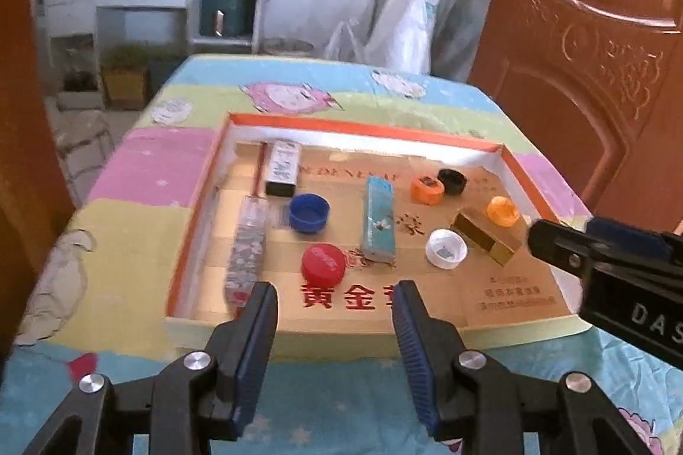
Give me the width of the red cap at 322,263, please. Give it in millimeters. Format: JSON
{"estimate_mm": 29}
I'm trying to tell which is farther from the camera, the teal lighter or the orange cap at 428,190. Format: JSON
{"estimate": "orange cap"}
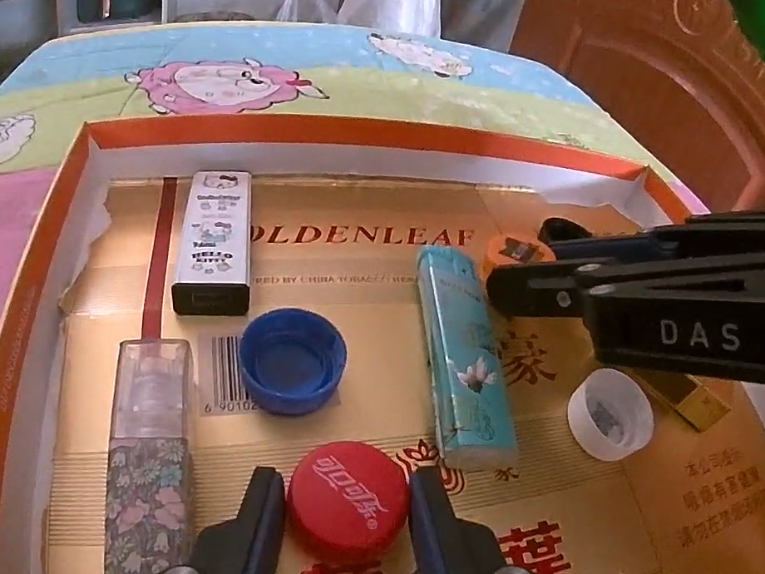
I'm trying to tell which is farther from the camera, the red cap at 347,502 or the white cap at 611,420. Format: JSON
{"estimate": "white cap"}
